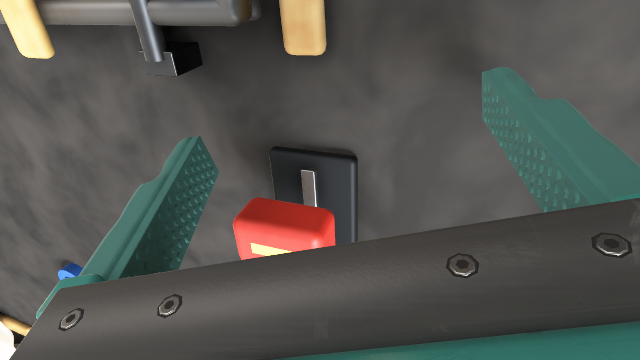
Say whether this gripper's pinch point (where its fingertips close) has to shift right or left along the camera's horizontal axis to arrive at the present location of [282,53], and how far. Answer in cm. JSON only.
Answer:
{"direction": "left", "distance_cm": 2.5}

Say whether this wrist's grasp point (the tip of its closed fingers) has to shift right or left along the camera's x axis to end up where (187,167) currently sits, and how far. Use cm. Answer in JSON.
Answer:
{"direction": "left", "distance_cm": 5.6}

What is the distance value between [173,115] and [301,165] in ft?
0.284

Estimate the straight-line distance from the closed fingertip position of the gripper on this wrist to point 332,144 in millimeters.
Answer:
46

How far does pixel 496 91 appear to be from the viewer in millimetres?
123

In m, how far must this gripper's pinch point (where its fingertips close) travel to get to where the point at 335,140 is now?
0.044

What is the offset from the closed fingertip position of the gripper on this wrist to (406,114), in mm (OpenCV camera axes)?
(34, -9, 24)

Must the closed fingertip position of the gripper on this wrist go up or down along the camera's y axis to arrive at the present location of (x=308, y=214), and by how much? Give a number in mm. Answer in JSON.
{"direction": "down", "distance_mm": 37}

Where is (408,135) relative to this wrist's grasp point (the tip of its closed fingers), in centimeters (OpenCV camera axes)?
(3.6, 0.0, 2.9)

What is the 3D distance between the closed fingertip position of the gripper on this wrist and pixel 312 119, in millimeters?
45

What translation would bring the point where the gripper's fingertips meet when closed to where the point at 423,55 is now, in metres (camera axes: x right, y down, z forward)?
(0.037, -0.032, 0.008)

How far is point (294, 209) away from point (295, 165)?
3.5 cm

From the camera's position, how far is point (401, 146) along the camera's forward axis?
0.605ft

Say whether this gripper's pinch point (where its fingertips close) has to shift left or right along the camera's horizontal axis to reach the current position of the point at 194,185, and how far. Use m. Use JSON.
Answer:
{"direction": "left", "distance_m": 0.055}

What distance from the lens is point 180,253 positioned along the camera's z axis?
0.125 m

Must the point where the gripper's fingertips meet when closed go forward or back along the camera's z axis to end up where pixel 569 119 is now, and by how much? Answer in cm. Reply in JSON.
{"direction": "back", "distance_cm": 5.2}

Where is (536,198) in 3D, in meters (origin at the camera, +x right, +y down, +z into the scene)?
(0.061, 0.005, 0.106)

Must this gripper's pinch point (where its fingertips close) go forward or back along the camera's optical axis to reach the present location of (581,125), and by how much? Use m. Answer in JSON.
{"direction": "back", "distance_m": 0.055}

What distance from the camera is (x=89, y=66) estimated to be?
0.227 metres

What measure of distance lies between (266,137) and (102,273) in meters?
0.124
